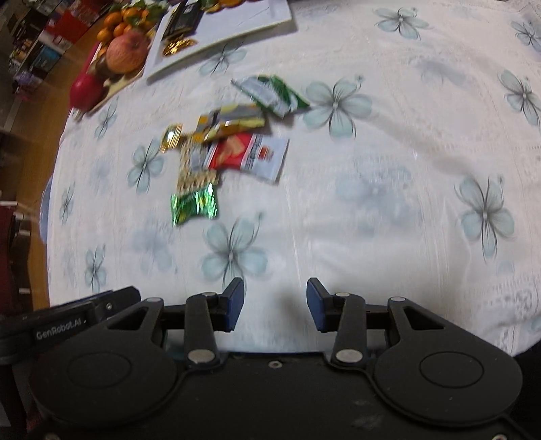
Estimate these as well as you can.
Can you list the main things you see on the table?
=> Wrapped snacks or sweets, fruit, a white tray, a flowered tablecloth
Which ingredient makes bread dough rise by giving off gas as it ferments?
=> Yeast
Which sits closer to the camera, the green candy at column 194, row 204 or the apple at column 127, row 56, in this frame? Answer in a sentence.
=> The green candy is closer.
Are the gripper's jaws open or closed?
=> The gripper's jaws are open.
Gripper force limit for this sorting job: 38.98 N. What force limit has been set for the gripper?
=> 38.98 N
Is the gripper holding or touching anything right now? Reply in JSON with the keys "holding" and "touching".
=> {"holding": null, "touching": null}
